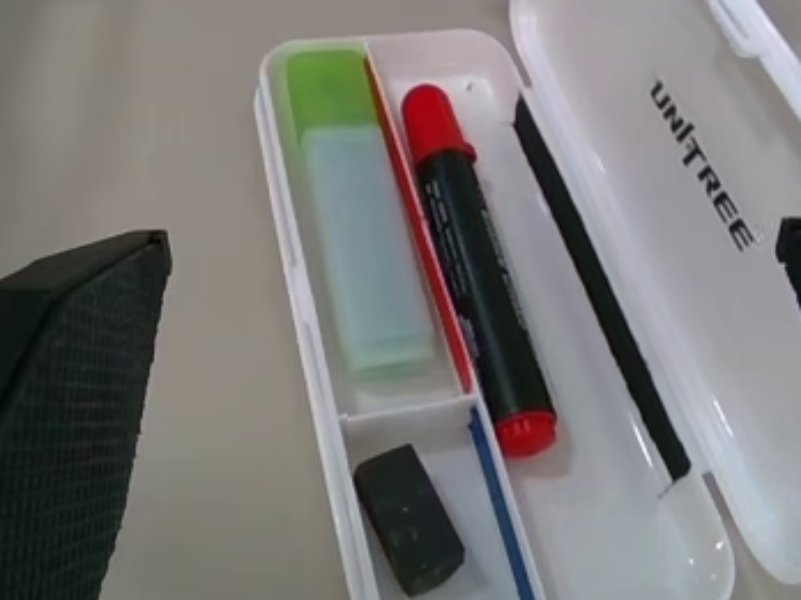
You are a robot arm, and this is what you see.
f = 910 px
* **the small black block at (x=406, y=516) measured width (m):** 0.017
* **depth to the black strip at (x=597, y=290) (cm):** 26.6
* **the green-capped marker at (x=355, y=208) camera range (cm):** 27.4
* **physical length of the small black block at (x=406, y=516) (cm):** 3.3
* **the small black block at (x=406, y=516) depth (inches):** 8.4
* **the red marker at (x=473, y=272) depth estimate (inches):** 10.1
